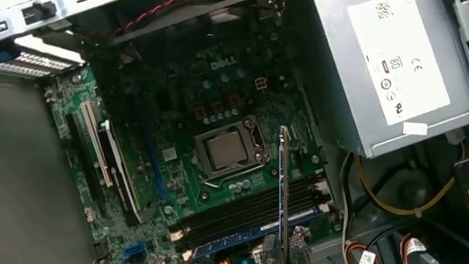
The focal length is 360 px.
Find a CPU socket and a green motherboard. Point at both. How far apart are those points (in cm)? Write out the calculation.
CPU socket: pixel (231, 149), depth ≈ 35.7 cm
Green motherboard: pixel (192, 122), depth ≈ 36.2 cm
Difference across the image ≈ 4.9 cm
Depth difference = 36.2 − 35.7 = 0.5 cm
Total distance = √(difference across the image² + depth difference²) = √(4.9² + 0.5²) = 4.9 cm
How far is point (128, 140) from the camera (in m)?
0.313
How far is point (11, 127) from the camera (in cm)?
30.0
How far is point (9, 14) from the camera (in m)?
0.205
